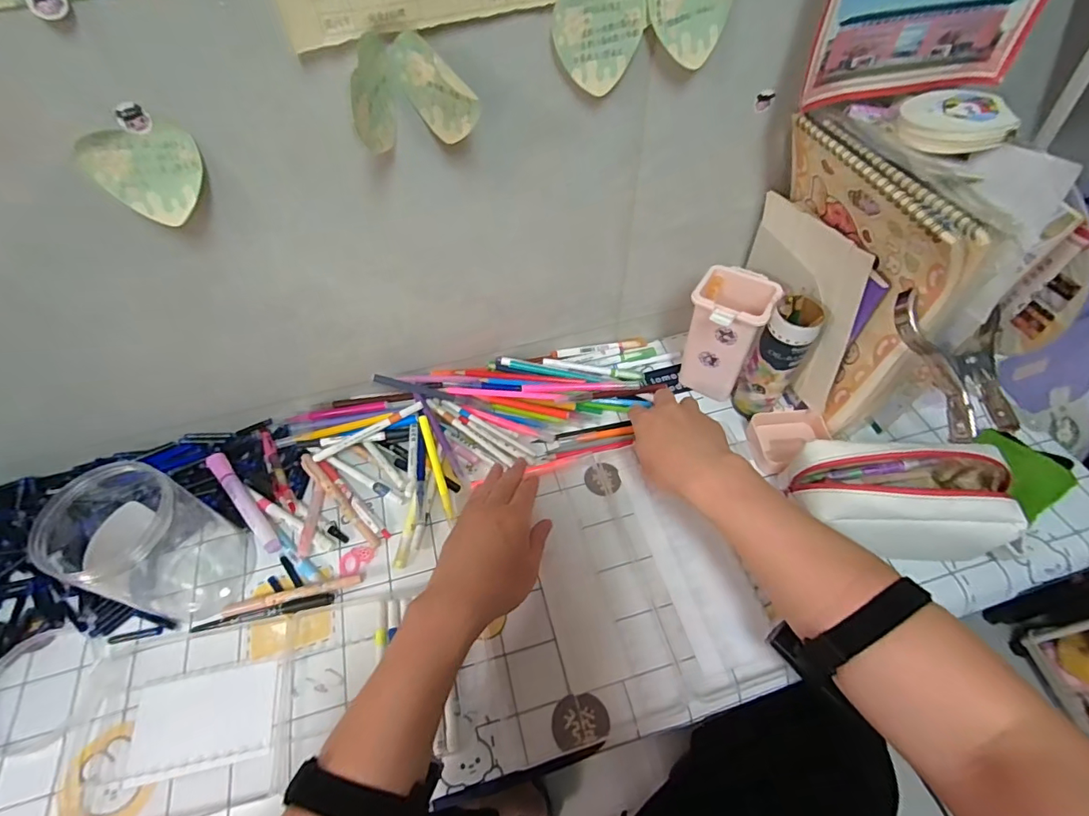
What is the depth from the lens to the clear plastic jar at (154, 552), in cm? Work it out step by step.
Edge pixels: (44, 505), (250, 578)
Actual size across the view ~ 19.7 cm
Size in pixels = sqrt((250 - 44)**2 + (578 - 505)**2) = 219 px
Focal length ~ 500 px
Depth = focal length * actual size / size in pixels = 500 * 19.7 / 219 = 45.0 cm
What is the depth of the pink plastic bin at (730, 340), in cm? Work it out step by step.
Edge pixels: (749, 270), (688, 388)
Actual size across the view ~ 15.4 cm
Size in pixels = sqrt((749 - 688)**2 + (388 - 270)**2) = 133 px
Depth = focal length * actual size / size in pixels = 500 * 15.4 / 133 = 57.9 cm
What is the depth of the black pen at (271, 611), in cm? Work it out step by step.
Edge pixels: (190, 630), (335, 596)
Actual size across the view ~ 14.4 cm
Size in pixels = sqrt((335 - 190)**2 + (630 - 596)**2) = 149 px
Depth = focal length * actual size / size in pixels = 500 * 14.4 / 149 = 48.3 cm
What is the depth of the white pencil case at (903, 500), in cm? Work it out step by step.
Edge pixels: (787, 494), (1017, 502)
Actual size across the view ~ 22.6 cm
Size in pixels = sqrt((1017 - 787)**2 + (502 - 494)**2) = 230 px
Depth = focal length * actual size / size in pixels = 500 * 22.6 / 230 = 49.1 cm
